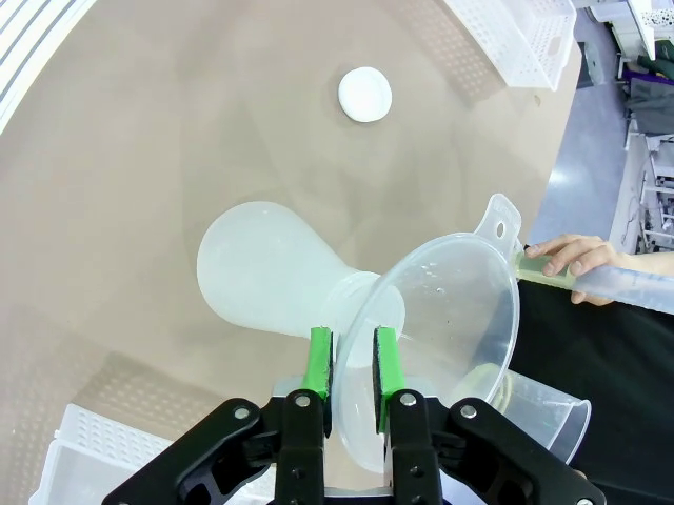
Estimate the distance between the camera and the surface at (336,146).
34.2 cm
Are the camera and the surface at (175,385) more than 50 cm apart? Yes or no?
No
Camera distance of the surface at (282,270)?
33.2 cm
